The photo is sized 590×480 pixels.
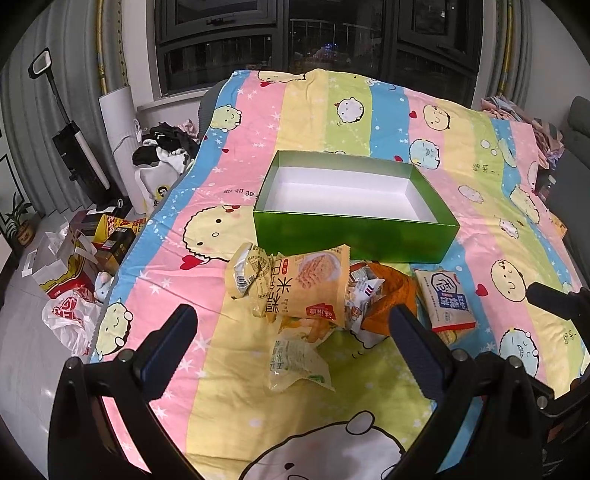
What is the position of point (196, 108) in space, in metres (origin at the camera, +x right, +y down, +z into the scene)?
(-0.501, -0.668, 0.943)

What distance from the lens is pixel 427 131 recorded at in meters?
0.53

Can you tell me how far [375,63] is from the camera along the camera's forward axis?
930mm

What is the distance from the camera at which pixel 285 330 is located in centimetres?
21.2

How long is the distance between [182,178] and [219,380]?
423 millimetres

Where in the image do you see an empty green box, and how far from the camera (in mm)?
[354, 229], 258 mm

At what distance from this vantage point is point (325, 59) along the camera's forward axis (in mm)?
930

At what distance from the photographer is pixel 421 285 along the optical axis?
0.24 meters

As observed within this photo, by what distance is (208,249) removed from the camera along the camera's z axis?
0.987 ft

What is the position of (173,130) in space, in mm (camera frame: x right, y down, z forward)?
(-328, -295, 504)

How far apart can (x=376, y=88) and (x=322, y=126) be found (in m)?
0.22

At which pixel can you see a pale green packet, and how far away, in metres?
(295, 365), 0.171 metres

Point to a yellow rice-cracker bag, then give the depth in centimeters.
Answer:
(306, 285), 21.2 centimeters

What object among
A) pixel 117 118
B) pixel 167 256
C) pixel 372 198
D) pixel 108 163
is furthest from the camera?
pixel 108 163

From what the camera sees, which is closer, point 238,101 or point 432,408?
point 432,408

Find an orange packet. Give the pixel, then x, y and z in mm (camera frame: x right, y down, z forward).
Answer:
(388, 300), at (91, 59, 205)

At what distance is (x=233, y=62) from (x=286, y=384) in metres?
1.32

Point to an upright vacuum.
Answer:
[71, 147]

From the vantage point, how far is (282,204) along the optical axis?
0.39m

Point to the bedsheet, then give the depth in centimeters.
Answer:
[257,408], 16.7 centimeters

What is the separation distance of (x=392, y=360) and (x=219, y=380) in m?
0.18

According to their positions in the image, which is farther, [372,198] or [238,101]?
[238,101]

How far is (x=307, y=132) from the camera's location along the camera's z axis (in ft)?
1.75
